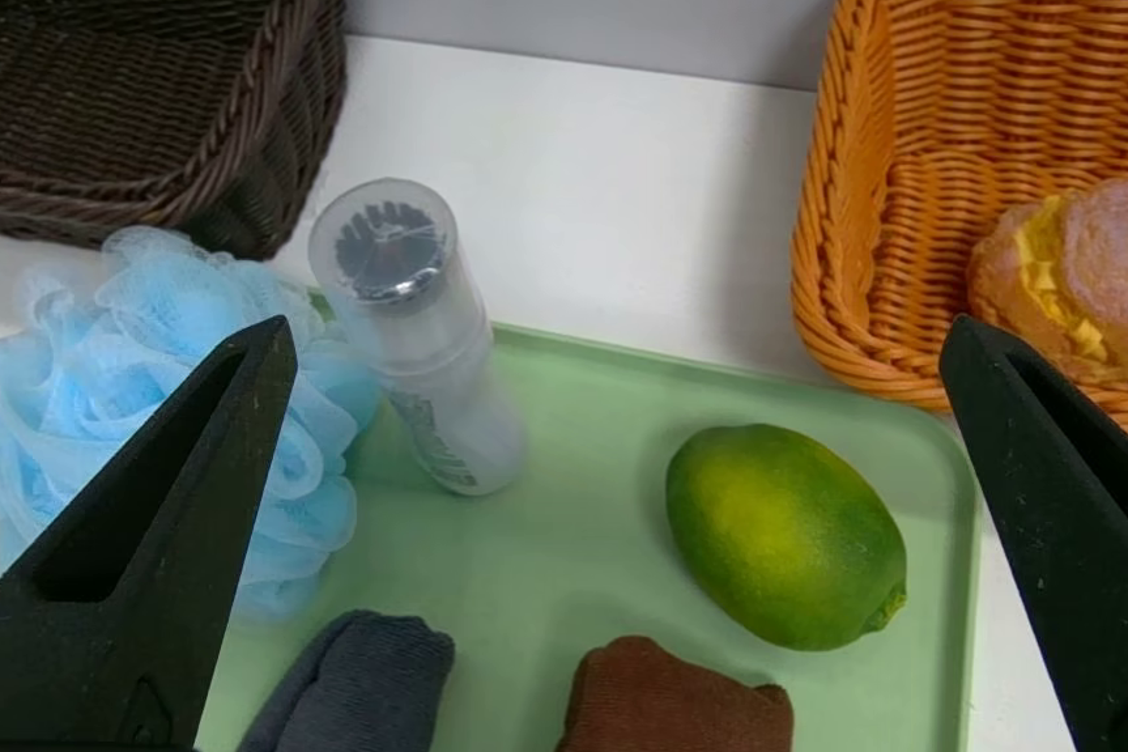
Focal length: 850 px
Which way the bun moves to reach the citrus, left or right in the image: left.
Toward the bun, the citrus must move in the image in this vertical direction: up.
